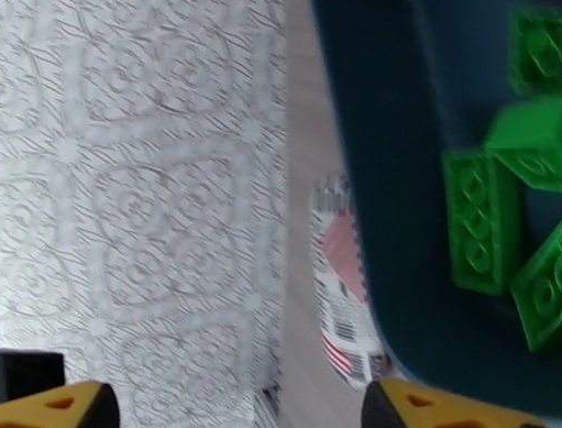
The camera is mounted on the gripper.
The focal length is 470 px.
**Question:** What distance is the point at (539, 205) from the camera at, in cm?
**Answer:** 18.5 centimeters.

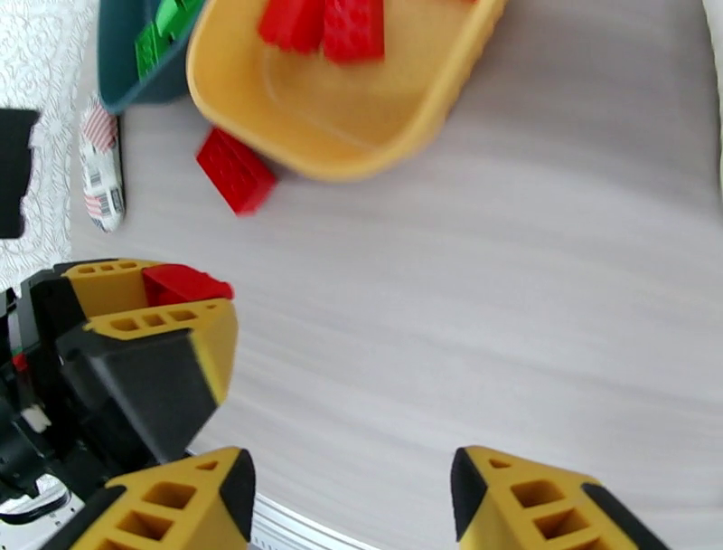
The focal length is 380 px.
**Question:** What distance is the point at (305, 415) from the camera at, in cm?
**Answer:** 29.3 centimeters.

